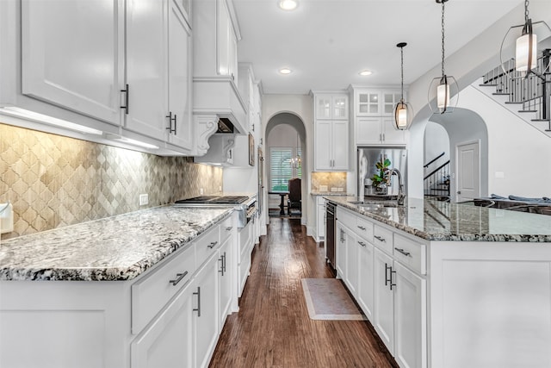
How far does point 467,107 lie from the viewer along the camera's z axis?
6.32 meters

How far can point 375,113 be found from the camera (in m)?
5.75

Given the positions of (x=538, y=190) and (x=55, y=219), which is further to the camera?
(x=538, y=190)

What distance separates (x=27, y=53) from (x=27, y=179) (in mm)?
642

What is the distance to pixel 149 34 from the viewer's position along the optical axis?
1626 mm

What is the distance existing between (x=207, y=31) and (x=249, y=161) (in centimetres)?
224

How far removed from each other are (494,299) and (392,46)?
3670 mm

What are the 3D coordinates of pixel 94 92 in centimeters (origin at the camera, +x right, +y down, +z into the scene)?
(-67, -34, 113)

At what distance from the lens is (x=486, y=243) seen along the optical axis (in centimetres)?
138

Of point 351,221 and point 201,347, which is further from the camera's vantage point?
point 351,221

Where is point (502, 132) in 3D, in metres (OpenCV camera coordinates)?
(4.68, -1.07, 6.26)

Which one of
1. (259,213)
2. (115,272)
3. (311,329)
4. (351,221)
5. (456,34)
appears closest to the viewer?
(115,272)

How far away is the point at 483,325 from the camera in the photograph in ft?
4.54

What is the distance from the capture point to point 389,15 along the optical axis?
3.33 metres

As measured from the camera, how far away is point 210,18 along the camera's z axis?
256 cm

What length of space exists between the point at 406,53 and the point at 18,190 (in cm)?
468

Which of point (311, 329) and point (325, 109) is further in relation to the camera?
point (325, 109)

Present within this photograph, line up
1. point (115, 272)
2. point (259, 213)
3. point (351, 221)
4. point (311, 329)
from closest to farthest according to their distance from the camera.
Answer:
point (115, 272) → point (311, 329) → point (351, 221) → point (259, 213)

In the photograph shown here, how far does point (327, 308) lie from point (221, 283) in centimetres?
110

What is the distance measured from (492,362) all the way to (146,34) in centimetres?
231

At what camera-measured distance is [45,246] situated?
104 cm

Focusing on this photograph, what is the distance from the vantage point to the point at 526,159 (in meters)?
6.24

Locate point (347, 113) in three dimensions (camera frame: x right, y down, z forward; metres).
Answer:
(1.43, -1.40, 6.02)
